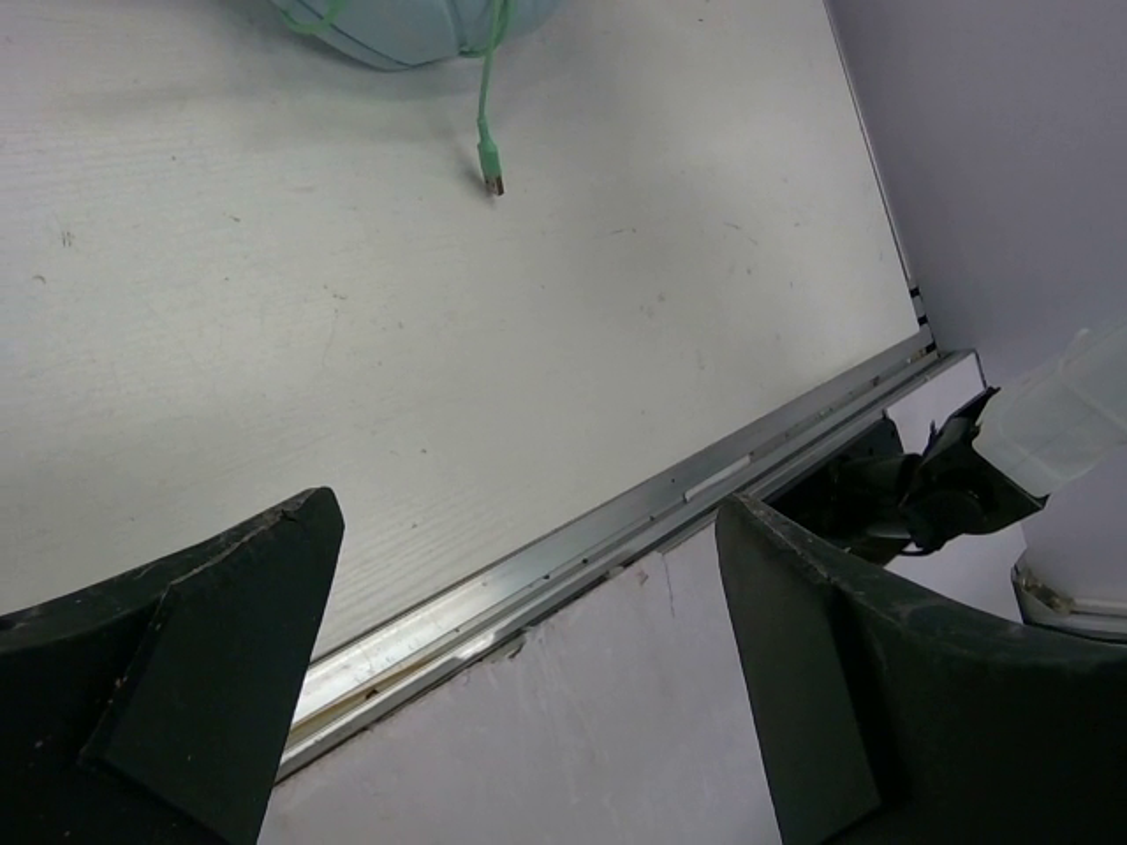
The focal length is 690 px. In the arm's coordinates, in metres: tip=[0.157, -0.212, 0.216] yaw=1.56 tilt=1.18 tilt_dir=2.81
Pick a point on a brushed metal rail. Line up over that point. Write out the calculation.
Brushed metal rail: at (705, 484)
Going straight down, the gripper lands at: (272, 534)
Error right in the image ≈ 0.282 m
Error up in the image ≈ 0.040 m
Image right, in the arm's axes = (cos(yaw), sin(yaw)) = (cos(1.56), sin(1.56)) = (0.011, 1.000)
Image up, in the arm's axes = (-sin(yaw), cos(yaw)) = (-1.000, 0.011)
Move = error right × image right + error up × image up = 0.282 × (0.011, 1.000) + 0.040 × (-1.000, 0.011) = (-0.037, 0.282) m
Goal = tip + move = (0.157, -0.212) + (-0.037, 0.282) = (0.120, 0.070) m
Distance to move = √((-0.037)² + 0.282²) = 0.284 m
Lined up to begin with (within 0.02 m)? 0.284 ≥ 0.02, so no
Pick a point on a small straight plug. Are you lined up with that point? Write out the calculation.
Small straight plug: at (493, 178)
Going straight down, the gripper lands at: (272, 534)
Error right in the image ≈ 0.102 m
Error up in the image ≈ 0.201 m
Image right, in the arm's axes = (cos(yaw), sin(yaw)) = (cos(1.56), sin(1.56)) = (0.011, 1.000)
Image up, in the arm's axes = (-sin(yaw), cos(yaw)) = (-1.000, 0.011)
Move = error right × image right + error up × image up = 0.102 × (0.011, 1.000) + 0.201 × (-1.000, 0.011) = (-0.200, 0.104) m
Goal = tip + move = (0.157, -0.212) + (-0.200, 0.104) = (-0.043, -0.108) m
Distance to move = √((-0.200)² + 0.104²) = 0.225 m
Lined up (within 0.02 m)? 0.225 ≥ 0.02, so no
